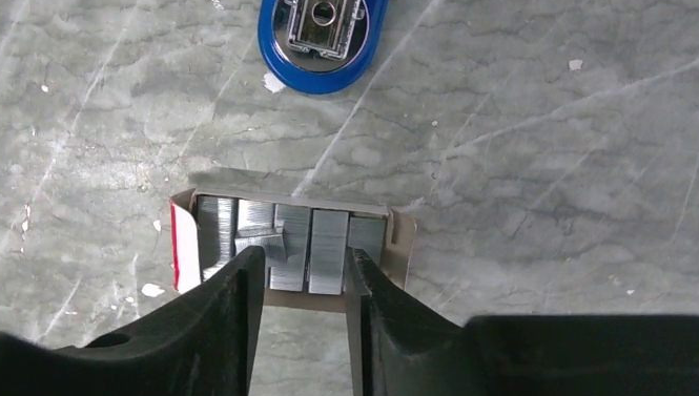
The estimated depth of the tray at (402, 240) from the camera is 0.17 metres.
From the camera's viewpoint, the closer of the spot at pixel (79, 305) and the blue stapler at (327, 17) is the blue stapler at (327, 17).
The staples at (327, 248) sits 0.16 metres from the camera.
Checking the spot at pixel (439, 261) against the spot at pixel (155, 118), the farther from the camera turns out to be the spot at pixel (439, 261).
